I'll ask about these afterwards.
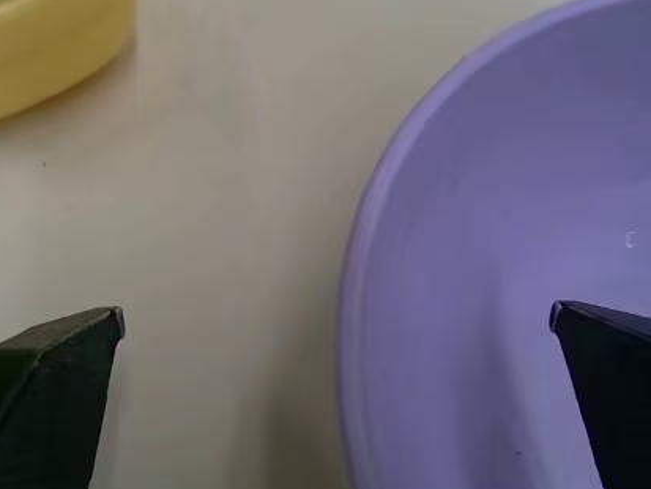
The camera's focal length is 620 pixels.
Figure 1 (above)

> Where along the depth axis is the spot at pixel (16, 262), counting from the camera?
13.4 cm.
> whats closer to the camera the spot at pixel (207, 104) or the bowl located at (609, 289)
The bowl located at (609, 289).
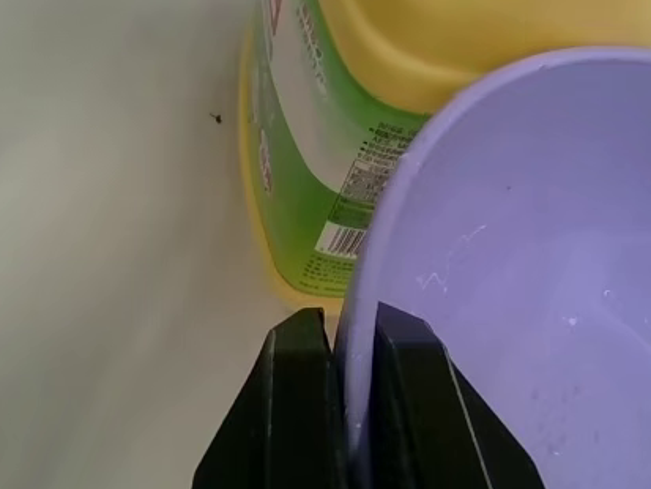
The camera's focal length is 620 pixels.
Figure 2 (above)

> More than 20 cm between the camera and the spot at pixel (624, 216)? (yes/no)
No.
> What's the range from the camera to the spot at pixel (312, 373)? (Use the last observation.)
7.0 cm.
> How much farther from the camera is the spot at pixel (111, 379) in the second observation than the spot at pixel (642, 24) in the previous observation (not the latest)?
8.7 cm.
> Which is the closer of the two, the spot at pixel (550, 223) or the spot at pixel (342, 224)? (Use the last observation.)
The spot at pixel (550, 223).
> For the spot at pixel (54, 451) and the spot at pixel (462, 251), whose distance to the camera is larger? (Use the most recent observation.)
The spot at pixel (54, 451).
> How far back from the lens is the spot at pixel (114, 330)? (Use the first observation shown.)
9.6 cm.
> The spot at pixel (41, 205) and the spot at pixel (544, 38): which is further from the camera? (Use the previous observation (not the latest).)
The spot at pixel (41, 205).
